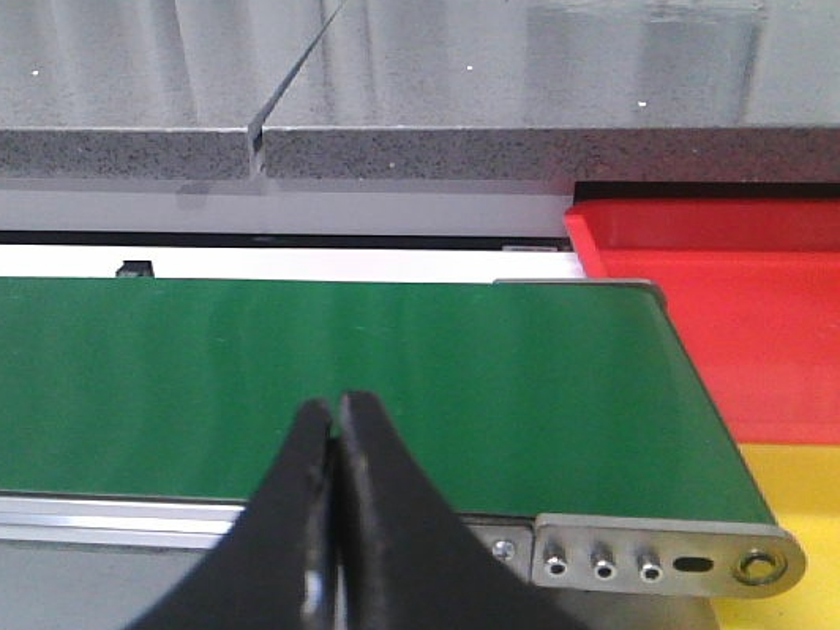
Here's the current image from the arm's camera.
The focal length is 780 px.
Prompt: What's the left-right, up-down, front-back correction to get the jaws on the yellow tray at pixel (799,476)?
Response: right: 194 millimetres, down: 137 millimetres, forward: 180 millimetres

